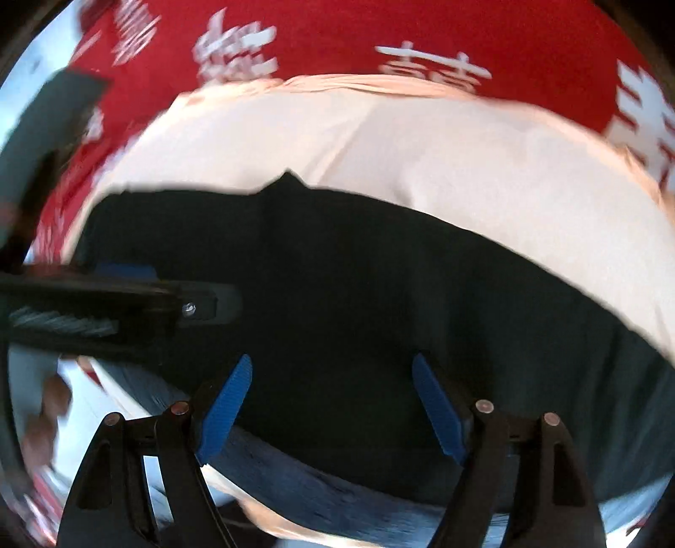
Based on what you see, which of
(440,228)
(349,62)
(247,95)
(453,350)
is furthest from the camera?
(247,95)

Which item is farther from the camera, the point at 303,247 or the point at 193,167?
the point at 193,167

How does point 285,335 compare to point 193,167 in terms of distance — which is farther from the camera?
point 193,167

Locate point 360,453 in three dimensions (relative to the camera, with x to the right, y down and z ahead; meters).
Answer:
(0.013, 0.082, 0.108)

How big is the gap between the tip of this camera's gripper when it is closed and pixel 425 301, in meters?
0.06

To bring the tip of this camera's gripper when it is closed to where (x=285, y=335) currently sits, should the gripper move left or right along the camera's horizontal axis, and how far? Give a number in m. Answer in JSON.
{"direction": "left", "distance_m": 0.028}

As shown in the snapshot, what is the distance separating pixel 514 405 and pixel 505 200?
0.542 ft

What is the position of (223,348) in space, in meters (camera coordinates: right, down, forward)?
(-0.066, 0.038, 0.143)

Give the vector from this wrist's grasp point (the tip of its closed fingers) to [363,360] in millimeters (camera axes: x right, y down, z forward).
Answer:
(14, 2, 1)

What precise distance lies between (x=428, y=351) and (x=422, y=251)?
0.195 ft

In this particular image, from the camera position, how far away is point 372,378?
0.12 m

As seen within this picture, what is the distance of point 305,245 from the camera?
0.524ft

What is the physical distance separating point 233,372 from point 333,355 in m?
0.06

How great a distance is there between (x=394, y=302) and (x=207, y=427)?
0.352ft

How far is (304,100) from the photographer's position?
0.30m

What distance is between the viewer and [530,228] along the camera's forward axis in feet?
0.54

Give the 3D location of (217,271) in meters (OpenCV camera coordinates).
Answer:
(-0.080, -0.010, 0.166)

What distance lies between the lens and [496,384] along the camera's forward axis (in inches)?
4.22

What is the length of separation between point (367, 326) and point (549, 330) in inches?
4.39

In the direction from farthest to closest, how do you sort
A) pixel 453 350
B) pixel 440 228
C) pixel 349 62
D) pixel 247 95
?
1. pixel 247 95
2. pixel 349 62
3. pixel 440 228
4. pixel 453 350

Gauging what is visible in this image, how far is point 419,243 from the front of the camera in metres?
0.15

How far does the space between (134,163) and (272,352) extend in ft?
1.46

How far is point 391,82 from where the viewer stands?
277 mm

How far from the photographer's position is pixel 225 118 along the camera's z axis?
31.7 cm

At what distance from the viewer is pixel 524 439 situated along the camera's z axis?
57 mm

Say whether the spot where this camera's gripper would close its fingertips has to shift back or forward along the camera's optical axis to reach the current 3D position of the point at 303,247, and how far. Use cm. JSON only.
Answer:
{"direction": "forward", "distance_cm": 3.1}

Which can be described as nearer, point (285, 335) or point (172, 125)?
point (285, 335)
